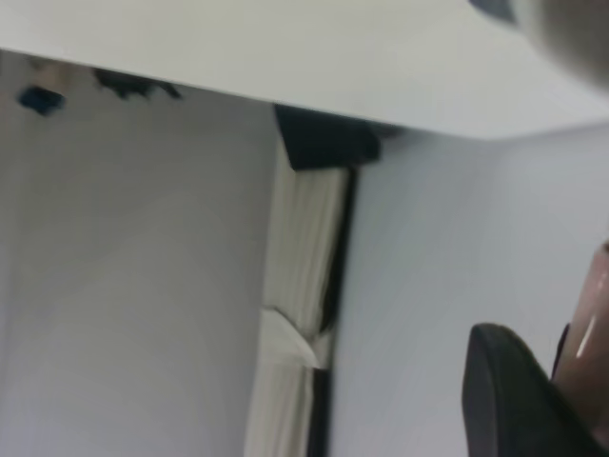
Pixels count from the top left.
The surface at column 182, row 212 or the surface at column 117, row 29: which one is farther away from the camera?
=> That would be the surface at column 182, row 212.
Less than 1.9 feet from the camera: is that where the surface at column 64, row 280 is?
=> No.
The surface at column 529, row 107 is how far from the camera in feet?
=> About 1.5 feet.
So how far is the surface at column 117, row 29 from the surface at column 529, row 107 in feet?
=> Roughly 1.0 feet.
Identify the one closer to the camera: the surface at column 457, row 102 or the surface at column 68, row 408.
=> The surface at column 457, row 102, it seems.
